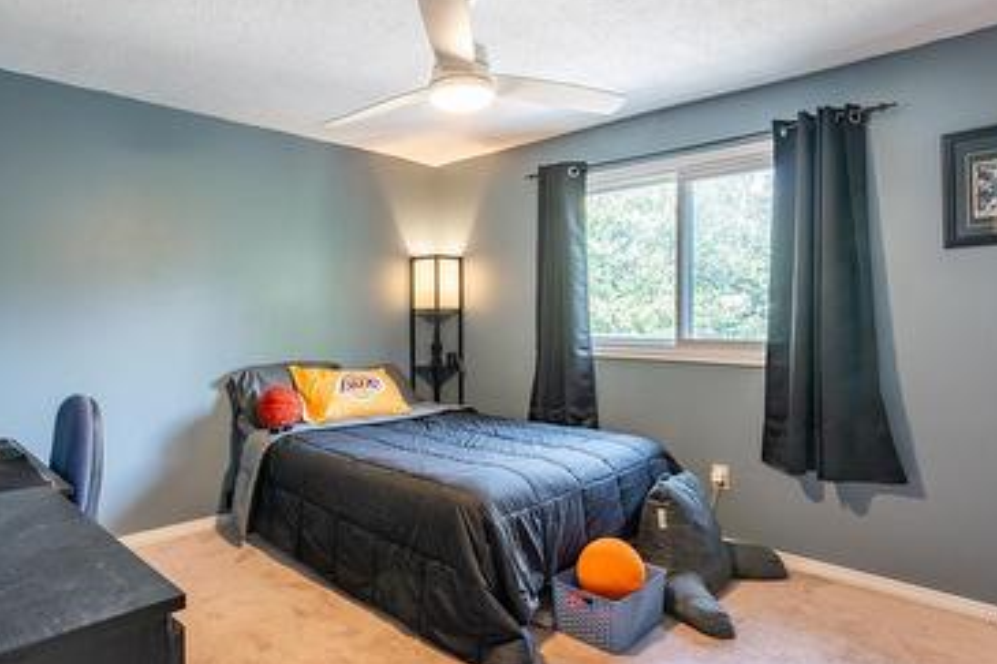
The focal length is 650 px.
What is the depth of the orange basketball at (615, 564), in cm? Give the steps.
Opposite edges: (574, 568), (646, 568)
Real size ~ 25.9 cm
Apparent size = 646 - 574 = 72 px
Distance from the camera = focal length * real size / apparent size = 650 * 25.9 / 72 = 233.8 cm
